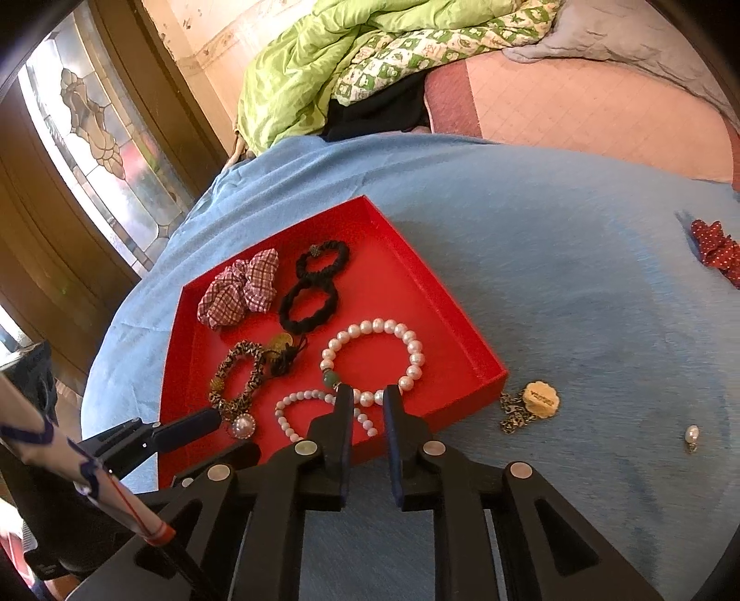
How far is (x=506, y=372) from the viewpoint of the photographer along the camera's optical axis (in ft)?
0.42

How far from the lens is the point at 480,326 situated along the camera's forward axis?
18.7 centimetres

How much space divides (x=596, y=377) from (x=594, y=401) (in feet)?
0.06

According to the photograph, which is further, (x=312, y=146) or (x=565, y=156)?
(x=312, y=146)

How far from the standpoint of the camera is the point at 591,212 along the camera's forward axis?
21.7 cm

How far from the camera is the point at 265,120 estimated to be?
0.50 m

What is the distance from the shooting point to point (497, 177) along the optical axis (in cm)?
30.3

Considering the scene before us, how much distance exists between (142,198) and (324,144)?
0.70 meters

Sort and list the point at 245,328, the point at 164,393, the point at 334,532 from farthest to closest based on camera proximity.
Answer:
the point at 245,328
the point at 164,393
the point at 334,532

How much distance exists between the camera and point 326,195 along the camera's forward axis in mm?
379

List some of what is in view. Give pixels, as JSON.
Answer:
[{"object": "small pearl earring", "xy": [692, 435]}, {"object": "stained-glass door", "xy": [93, 134]}, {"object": "pink mattress", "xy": [578, 107]}, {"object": "green quilt", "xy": [324, 60]}, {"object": "red bow", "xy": [715, 248]}]

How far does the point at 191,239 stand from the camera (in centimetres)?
42.0

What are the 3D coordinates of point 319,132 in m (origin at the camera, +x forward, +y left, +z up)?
(0.537, 0.103, 0.421)

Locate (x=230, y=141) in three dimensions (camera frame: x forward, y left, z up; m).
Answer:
(0.908, 0.555, 0.734)

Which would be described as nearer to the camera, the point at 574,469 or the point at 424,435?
the point at 424,435

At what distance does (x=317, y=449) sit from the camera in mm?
76

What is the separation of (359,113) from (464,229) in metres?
0.44

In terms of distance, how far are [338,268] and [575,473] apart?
247 millimetres
